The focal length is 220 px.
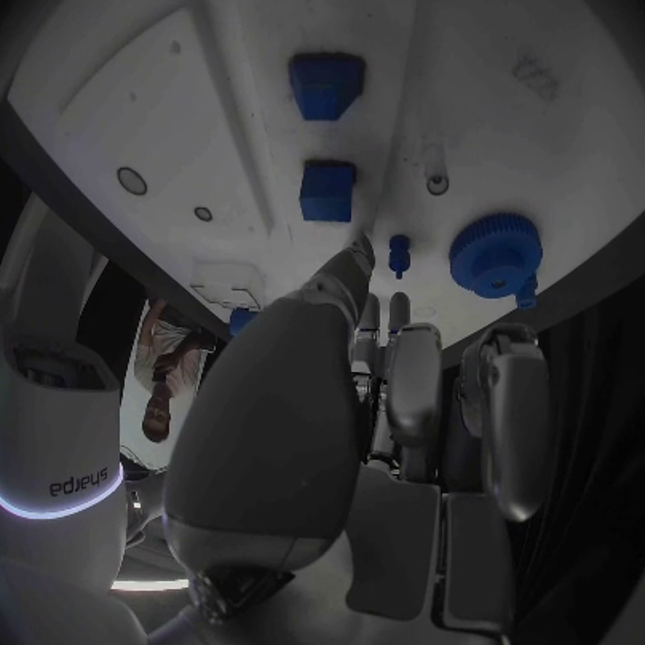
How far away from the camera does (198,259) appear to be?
0.18m

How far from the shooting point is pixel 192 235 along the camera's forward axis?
0.14m

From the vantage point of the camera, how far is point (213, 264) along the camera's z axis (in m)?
0.19

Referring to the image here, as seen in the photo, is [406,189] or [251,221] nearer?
[406,189]

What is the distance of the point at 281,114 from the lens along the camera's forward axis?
0.221 ft

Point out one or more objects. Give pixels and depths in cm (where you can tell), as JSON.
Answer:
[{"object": "blue gear", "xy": [495, 256], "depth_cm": 9.7}, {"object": "small blue peg", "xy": [399, 248], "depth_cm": 12.5}, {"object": "board", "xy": [147, 80]}]

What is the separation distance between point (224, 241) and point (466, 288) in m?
0.18

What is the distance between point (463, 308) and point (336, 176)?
0.578 feet

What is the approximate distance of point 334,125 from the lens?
7.0 cm

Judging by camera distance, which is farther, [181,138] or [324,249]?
[324,249]

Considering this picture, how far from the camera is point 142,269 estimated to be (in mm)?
219

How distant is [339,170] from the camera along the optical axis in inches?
3.28

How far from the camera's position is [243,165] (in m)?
0.09

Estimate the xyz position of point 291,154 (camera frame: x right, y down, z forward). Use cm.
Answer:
(-1.3, -5.8, 8.3)

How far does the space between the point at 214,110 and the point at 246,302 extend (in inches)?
6.06

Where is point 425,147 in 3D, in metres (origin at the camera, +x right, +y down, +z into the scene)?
(0.044, -0.061, 0.077)

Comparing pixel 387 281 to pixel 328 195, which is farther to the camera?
pixel 387 281

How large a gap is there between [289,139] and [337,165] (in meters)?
0.02
